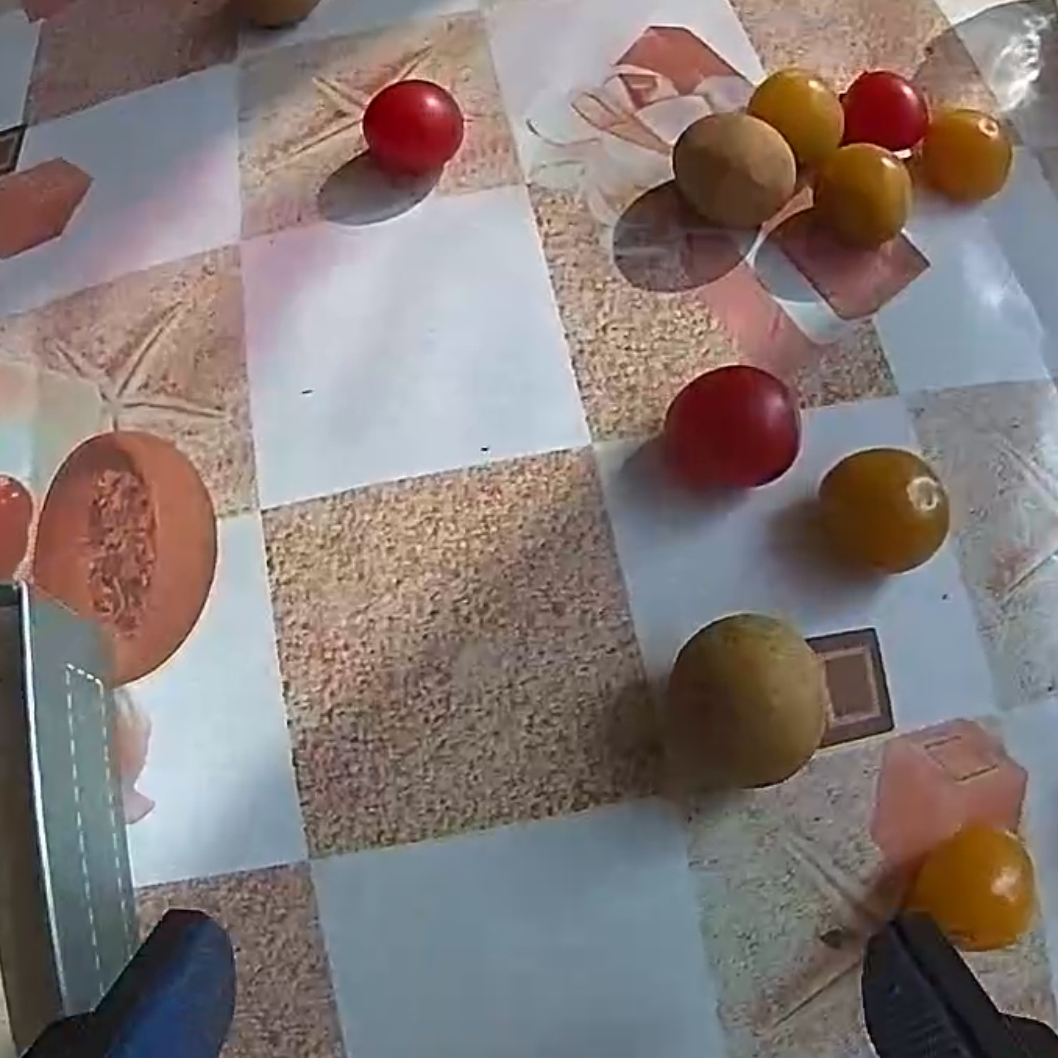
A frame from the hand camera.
Question: Is it untrue that the yellow tomato at pixel (969, 887) is not right of the brown round fruit at pixel (748, 699)?
Answer: yes

Question: After a pan to centre the brown round fruit at pixel (748, 699) that stops halfway, on which side of centre does the brown round fruit at pixel (748, 699) remain, right or left?
Answer: right

Question: Which is nearer to bumping into the top border of the picture: the brown round fruit at pixel (748, 699) or the yellow tomato at pixel (969, 887)?
Answer: the brown round fruit

